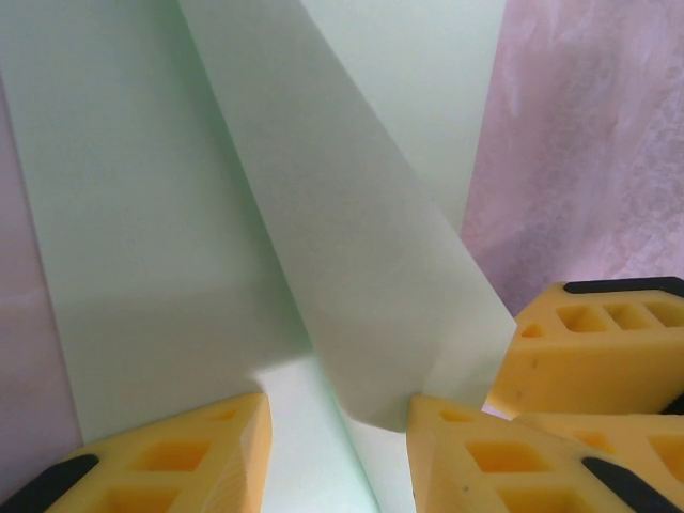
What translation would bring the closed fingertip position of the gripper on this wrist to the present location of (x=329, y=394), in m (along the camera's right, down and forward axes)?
(-0.002, 0.000, 0.013)

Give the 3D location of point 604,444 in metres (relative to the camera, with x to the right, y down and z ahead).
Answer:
(0.044, 0.030, 0.069)

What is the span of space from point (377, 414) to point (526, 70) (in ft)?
0.336

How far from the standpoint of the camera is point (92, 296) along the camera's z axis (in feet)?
0.202

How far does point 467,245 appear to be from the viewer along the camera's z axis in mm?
128

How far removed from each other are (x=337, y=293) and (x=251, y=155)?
0.031 m

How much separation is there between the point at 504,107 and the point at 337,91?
6.7cm

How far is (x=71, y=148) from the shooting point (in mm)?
54

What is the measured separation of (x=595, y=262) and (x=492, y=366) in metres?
0.162

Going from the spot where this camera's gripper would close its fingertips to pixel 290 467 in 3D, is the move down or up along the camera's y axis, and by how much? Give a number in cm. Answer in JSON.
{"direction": "down", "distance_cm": 1.8}

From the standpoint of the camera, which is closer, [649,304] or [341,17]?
[341,17]

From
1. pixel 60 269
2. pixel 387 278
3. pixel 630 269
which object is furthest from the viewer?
pixel 630 269

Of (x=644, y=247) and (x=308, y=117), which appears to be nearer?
(x=308, y=117)

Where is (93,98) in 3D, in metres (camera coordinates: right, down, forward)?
(-0.031, -0.021, 0.054)

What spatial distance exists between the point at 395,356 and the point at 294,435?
3.5 cm

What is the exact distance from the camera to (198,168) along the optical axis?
66 millimetres

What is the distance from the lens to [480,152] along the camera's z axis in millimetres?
116

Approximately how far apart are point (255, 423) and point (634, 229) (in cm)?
26.1

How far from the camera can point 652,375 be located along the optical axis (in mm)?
92

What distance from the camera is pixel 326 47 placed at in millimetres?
69

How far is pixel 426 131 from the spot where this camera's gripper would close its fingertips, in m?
0.068

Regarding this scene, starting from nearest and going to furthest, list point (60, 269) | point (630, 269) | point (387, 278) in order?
point (60, 269) < point (387, 278) < point (630, 269)

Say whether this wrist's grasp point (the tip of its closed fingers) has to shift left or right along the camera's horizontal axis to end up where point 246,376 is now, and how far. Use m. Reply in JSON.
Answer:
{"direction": "left", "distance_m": 0.019}

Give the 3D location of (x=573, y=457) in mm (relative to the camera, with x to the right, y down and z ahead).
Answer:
(36, 30, 63)

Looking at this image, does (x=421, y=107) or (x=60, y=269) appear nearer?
(x=60, y=269)

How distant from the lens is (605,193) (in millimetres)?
194

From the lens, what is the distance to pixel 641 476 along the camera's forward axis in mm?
63
